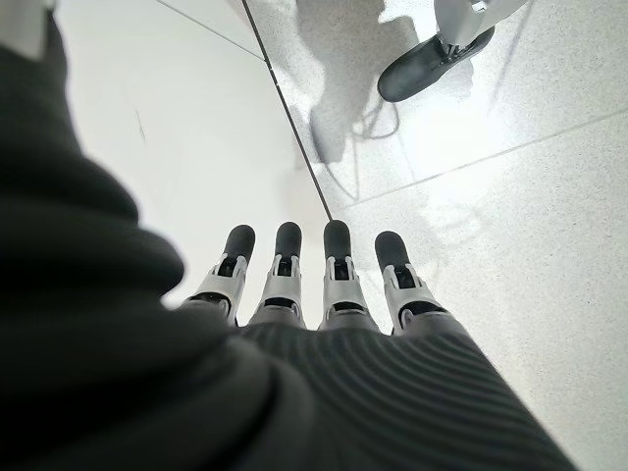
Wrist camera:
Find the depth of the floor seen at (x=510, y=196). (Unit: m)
0.537 m.
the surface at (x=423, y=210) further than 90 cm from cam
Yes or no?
No.
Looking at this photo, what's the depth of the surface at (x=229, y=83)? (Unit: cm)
37.8 cm.
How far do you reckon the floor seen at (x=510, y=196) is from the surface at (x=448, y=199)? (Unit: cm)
9.3 cm.
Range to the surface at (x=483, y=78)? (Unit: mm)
512 mm.
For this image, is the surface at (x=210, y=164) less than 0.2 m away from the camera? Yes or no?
No.
